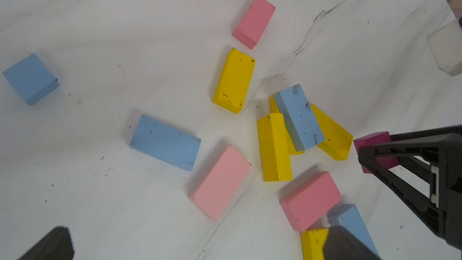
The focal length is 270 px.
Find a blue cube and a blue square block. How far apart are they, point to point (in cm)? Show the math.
Blue cube: pixel (291, 101), depth ≈ 27.2 cm
Blue square block: pixel (30, 77), depth ≈ 22.3 cm
Offset across the image ≈ 23.6 cm
Depth offset = 27.2 - 22.3 = 4.9 cm
Distance = √(offset across the image² + depth offset²) = √(23.6² + 4.9²) = 24.1 cm
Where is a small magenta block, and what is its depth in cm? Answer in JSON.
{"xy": [254, 21], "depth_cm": 31.0}
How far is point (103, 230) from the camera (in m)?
0.217
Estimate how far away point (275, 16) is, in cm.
34.2
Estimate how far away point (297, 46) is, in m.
0.338
